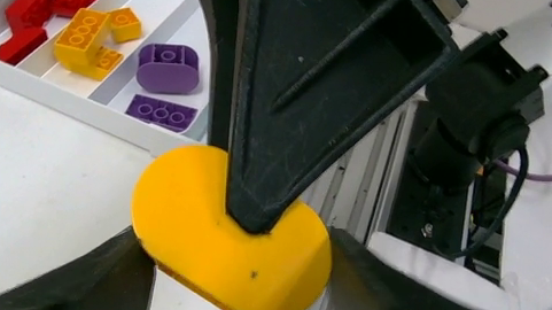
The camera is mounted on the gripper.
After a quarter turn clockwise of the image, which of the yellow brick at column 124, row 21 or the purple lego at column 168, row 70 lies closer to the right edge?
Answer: The yellow brick.
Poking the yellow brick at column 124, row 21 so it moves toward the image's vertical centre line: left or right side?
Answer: Left.
